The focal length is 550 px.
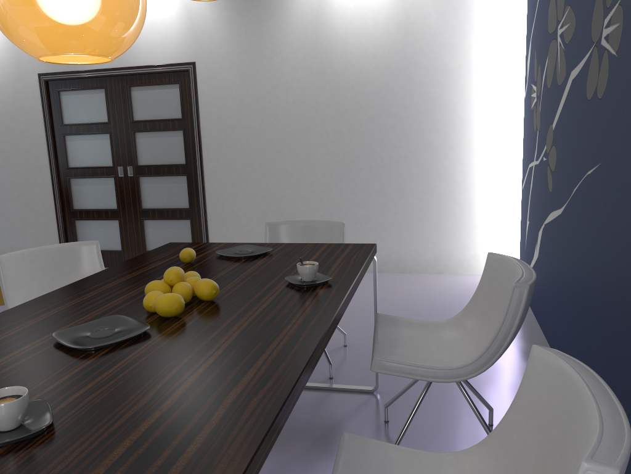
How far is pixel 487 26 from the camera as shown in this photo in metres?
4.64

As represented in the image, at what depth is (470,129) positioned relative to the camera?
4823 mm

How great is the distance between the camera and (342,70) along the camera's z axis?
4.97m

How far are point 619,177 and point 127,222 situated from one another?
487cm

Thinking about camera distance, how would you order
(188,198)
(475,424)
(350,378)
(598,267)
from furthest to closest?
(188,198) → (350,378) → (475,424) → (598,267)

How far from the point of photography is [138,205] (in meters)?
5.70

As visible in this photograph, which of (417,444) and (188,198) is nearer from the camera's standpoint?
(417,444)

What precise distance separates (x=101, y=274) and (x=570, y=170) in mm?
2324

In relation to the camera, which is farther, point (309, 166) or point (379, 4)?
point (309, 166)

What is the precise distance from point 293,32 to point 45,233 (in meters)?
3.46

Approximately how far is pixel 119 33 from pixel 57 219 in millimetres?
5211

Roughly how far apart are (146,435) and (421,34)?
14.7 ft

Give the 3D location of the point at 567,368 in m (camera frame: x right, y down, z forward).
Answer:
(0.55, 0.29, 1.20)

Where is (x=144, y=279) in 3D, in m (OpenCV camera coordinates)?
(-0.69, 0.17, 2.20)

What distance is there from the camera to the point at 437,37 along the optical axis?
187 inches

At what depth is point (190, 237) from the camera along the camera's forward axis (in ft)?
18.6

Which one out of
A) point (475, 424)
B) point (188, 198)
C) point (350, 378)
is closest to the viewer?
point (475, 424)

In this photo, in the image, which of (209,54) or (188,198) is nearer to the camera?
(209,54)

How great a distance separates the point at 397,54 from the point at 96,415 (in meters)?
4.38

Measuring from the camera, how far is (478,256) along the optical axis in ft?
16.4

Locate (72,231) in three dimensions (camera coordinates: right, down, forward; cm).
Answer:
(-264, -6, 594)

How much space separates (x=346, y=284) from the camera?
201cm

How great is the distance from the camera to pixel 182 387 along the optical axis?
4.01 ft
